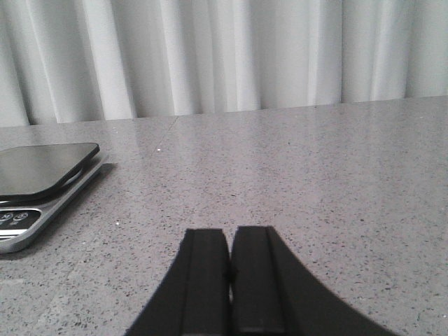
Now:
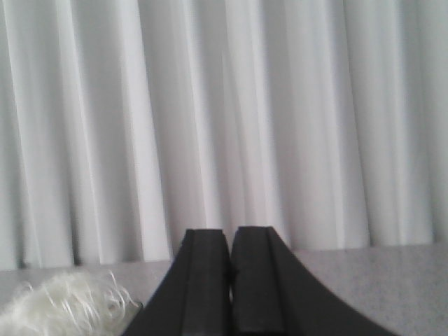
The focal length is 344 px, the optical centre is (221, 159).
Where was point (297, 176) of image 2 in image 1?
[272, 25]
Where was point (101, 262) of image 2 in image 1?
[58, 121]
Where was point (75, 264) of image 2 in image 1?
[31, 123]
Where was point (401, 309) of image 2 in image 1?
[366, 147]
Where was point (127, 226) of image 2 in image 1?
[82, 83]
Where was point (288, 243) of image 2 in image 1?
[258, 101]
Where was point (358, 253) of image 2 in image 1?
[328, 108]
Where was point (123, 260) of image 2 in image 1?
[82, 119]
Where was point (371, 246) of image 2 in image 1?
[342, 101]
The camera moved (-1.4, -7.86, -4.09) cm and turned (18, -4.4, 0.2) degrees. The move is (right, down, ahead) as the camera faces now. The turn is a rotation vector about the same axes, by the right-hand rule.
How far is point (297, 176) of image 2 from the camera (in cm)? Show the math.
Match in image 1: (272, 25)
Lens distortion: small
With the camera's turn undone = (272, 25) rotated by (-18, 4.4, -0.2) degrees = (295, 138)
Parallax in y = 138 − 176 = -38 px
Pixels from centre = 138 − 159 = -21 px
Depth = (focal length × move down − pixels from centre × move ahead) / parallax = (344 × (-7.86) − (-21) × (-4.09)) / (-38) = (-2703.84 − 85.89) / (-38) = -2789.73 / (-38) = 73.4 cm
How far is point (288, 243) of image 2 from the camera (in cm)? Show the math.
Match in image 1: (258, 101)
Lens distortion: small
With the camera's turn undone = (258, 101) rotated by (-18, 4.4, -0.2) degrees = (285, 210)
Parallax in y = 210 − 243 = -33 px
Pixels from centre = 210 − 159 = 51 px
Depth = (focal length × move down − pixels from centre × move ahead) / parallax = (344 × (-7.86) − 51 × (-4.09)) / (-33) = (-2703.84 − (-208.59)) / (-33) = -2495.25 / (-33) = 75.6 cm
